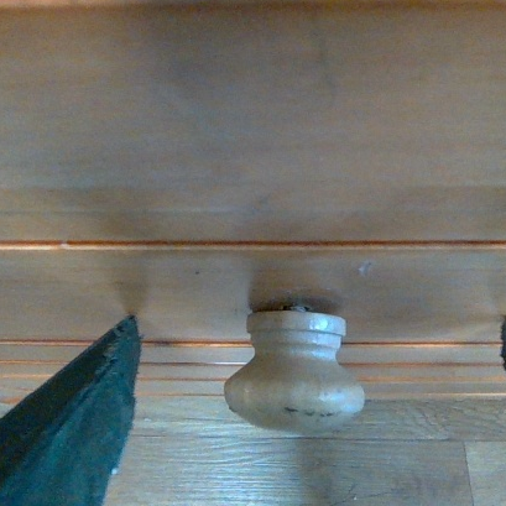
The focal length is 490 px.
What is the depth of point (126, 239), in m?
0.07
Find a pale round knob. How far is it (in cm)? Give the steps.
Location: (296, 369)
Endpoints: (295, 307), (295, 431)
Span in pixels = 431 - 307 = 124 px
Actual span ≈ 2.1 cm
Depth = focal length * actual span / span in pixels = 490 * 2.1 / 124 = 8.3 cm
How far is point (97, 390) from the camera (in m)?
0.08
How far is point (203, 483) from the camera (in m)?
0.37
